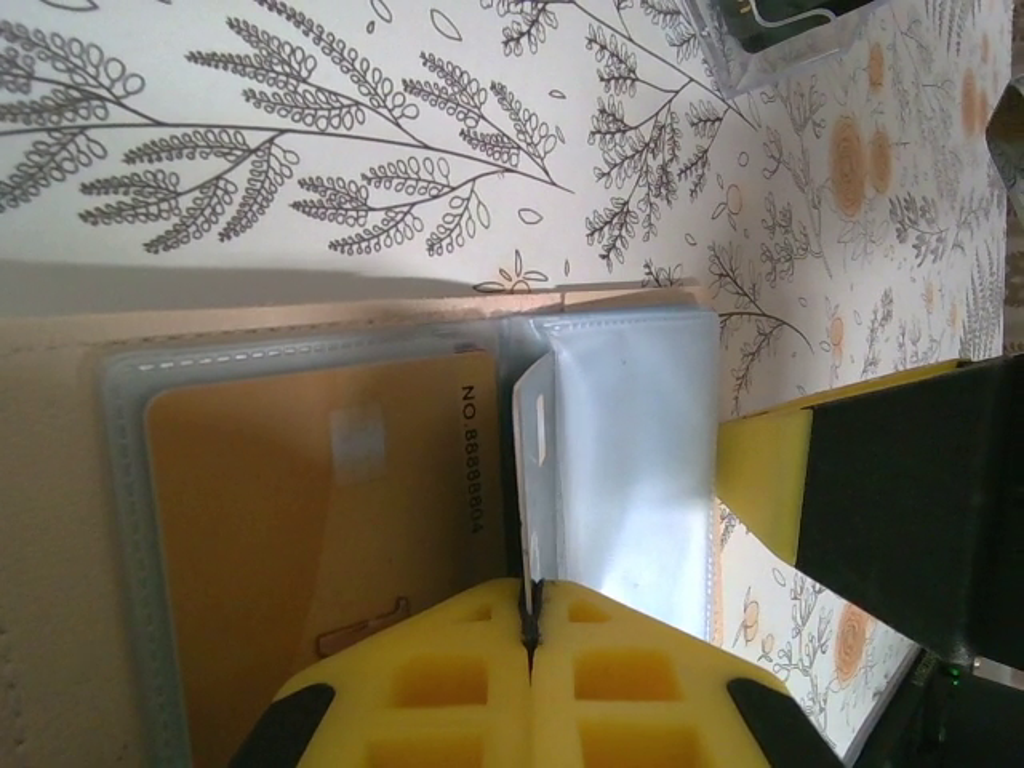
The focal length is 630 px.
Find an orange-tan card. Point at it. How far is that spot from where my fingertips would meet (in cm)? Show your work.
Where the fingertips would meet: pixel (529, 613), depth ~ 9.4 cm
Orange-tan card: pixel (328, 500), depth ~ 9.6 cm
Ahead = object depth - fingertip depth = 9.6 - 9.4 = 0.2 cm
Right of the fingertips ~ -3.1 cm
Down from the fingertips ~ -1.7 cm
Total distance = sqrt(ahead**2 + right**2 + down**2) = sqrt(0.2**2 + (-3.1)**2 + (-1.7)**2) = 3.5 cm
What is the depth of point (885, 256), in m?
0.282
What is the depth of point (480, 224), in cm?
11.7
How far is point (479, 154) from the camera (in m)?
0.116
